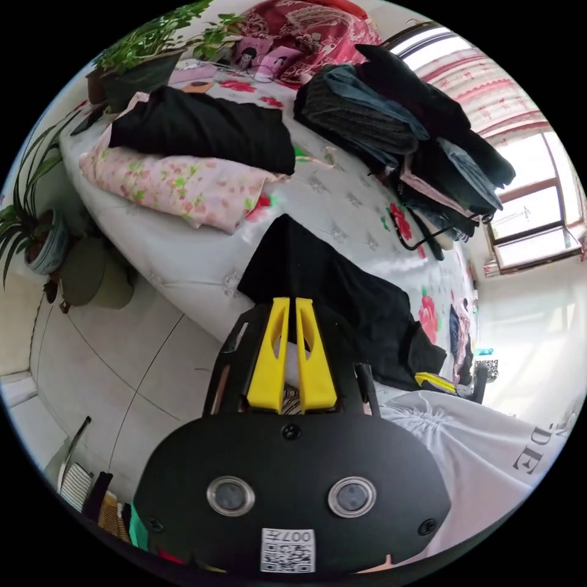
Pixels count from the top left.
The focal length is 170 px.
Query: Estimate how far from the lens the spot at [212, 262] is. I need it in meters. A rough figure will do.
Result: 0.23
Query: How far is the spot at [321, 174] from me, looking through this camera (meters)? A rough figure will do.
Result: 0.39
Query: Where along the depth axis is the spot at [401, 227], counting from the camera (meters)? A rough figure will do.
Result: 0.56
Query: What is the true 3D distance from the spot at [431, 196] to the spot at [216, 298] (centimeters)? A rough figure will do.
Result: 78
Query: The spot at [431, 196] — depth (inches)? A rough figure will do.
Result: 18
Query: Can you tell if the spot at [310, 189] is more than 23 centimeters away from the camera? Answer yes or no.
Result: Yes
